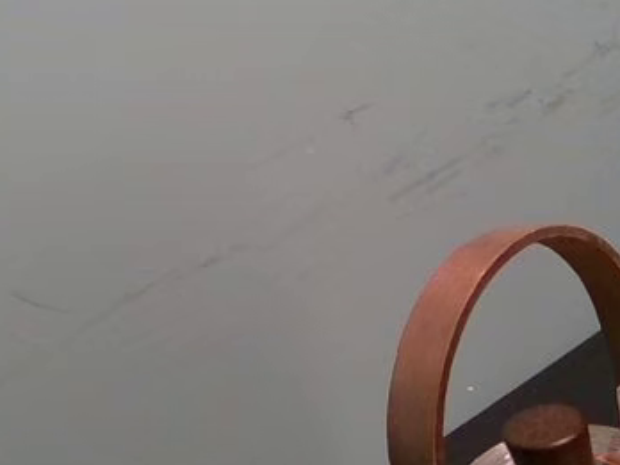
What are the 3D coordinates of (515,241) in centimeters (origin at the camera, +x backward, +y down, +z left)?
(-21.3, 0.3, -6.0)

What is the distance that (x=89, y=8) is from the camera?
0.36m

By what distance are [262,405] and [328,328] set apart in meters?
0.06

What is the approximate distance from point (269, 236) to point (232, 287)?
0.04 m

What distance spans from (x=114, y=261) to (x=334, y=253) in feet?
0.43

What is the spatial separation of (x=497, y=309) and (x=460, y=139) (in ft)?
0.37

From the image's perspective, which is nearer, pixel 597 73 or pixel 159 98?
pixel 159 98

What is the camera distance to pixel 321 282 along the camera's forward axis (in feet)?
1.41

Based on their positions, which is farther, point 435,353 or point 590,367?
point 590,367

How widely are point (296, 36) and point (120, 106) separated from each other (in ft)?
0.36

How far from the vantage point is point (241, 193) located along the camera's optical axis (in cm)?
40.5

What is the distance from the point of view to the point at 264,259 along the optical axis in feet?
1.36

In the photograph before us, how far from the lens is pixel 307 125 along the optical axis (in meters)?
0.42

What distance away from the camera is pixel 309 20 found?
410 millimetres

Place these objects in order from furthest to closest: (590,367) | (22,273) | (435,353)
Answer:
(590,367) > (22,273) > (435,353)

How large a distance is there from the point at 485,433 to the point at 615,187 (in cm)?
19.6

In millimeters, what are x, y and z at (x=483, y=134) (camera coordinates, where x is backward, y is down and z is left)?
(-467, -62, -110)

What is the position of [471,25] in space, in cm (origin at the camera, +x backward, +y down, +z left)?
(-45.4, -12.7, -9.9)

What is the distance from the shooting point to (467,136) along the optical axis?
462mm

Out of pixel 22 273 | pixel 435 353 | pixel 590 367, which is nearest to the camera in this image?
pixel 435 353

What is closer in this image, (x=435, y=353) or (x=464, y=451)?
(x=435, y=353)

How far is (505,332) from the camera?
48.1 cm

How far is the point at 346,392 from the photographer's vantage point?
444mm
